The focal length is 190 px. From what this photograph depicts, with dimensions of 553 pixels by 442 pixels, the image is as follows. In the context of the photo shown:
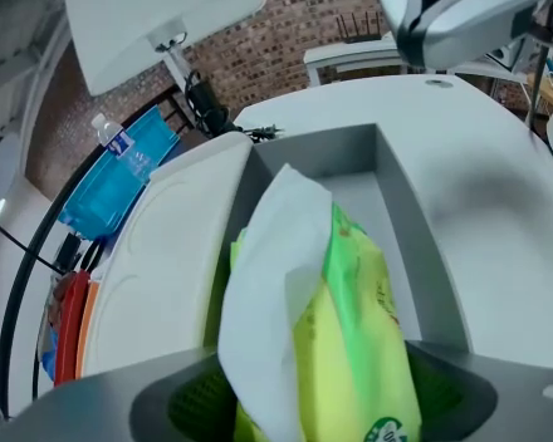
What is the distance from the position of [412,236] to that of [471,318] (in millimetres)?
80

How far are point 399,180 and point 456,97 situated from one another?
38.1 cm

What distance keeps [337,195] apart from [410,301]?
0.124 meters

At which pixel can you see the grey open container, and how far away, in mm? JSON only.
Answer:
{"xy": [422, 227], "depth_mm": 87}

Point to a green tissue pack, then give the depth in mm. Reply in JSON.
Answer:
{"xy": [339, 355], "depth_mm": 63}

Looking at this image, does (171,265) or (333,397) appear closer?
(333,397)

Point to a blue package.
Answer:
(122, 175)

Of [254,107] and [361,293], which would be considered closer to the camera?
[361,293]

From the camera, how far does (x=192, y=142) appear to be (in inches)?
23.02

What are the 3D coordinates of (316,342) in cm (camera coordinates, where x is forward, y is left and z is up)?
(7.0, -1.5, -5.3)

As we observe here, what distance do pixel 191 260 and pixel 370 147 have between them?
0.603ft

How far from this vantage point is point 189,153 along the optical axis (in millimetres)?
210

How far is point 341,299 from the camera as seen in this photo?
79mm

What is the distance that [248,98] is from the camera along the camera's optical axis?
1977mm

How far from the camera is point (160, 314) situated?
10.3 cm

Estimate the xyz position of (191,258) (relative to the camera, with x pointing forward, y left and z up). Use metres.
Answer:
(0.120, 0.055, -0.022)

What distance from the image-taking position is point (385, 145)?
13.8 cm

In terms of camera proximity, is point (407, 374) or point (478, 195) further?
point (478, 195)

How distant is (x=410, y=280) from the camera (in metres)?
0.109

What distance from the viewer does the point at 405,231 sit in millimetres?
115
